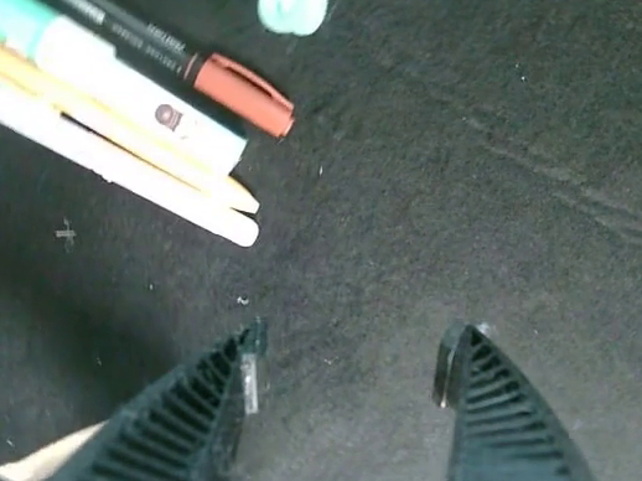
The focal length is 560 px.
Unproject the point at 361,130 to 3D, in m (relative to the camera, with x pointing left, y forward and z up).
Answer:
(-0.018, 0.250, 0.048)

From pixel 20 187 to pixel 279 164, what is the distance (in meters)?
0.112

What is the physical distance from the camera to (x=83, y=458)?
3.43 inches

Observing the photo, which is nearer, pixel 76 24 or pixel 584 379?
pixel 76 24

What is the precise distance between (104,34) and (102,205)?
0.070 m

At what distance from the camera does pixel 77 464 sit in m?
0.085

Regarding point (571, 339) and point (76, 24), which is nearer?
point (76, 24)

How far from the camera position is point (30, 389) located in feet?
0.838

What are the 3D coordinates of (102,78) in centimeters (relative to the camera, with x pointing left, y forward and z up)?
(8.6, 21.9, 6.4)

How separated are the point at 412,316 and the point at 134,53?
170 millimetres

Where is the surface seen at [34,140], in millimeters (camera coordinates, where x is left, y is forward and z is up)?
(122, 234, 42)

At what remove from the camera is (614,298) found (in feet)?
0.927

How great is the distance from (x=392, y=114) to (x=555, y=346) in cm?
14.0

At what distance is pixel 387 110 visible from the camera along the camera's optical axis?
250mm

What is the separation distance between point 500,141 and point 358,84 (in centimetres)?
6.9

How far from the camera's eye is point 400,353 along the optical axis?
274 millimetres

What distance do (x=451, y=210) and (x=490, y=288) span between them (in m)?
0.043

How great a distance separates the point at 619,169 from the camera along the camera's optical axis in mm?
269

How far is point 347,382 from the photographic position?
0.274 m

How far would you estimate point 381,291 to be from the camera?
0.875 feet
